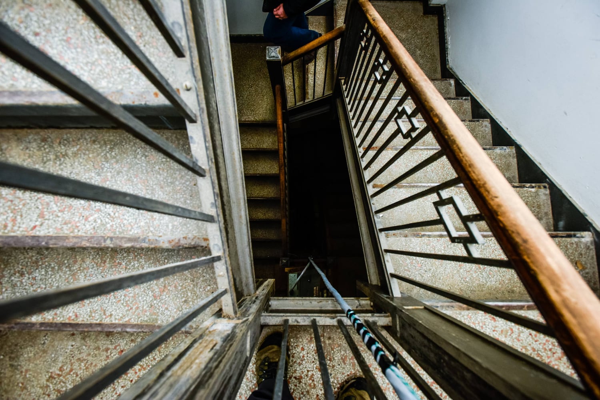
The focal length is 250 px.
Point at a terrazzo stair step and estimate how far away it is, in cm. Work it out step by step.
Location: (429, 212)
Edge pixels: (375, 207), (550, 205)
Size in the image = √((550 - 375)² + (207 - 205)²) = 175 px
Actual size ≈ 105.3 cm
Depth = focal length · actual size / size in the image = 250 · 105.3 / 175 = 150.4 cm
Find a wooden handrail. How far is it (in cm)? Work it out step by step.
Location: (281, 166)
Edge pixels: (277, 85), (285, 256)
Size in the image = √((285 - 277)² + (256 - 85)²) = 171 px
Actual size ≈ 156.6 cm
Depth = focal length · actual size / size in the image = 250 · 156.6 / 171 = 228.9 cm
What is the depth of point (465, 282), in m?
1.334
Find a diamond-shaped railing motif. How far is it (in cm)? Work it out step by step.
Location: (464, 219)
Edge pixels: (439, 191), (479, 255)
Size in the image = √((479 - 439)² + (255 - 191)²) = 75 px
Actual size ≈ 24.8 cm
Depth = focal length · actual size / size in the image = 250 · 24.8 / 75 = 82.7 cm
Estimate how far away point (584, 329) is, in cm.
54.0
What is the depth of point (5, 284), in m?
1.031
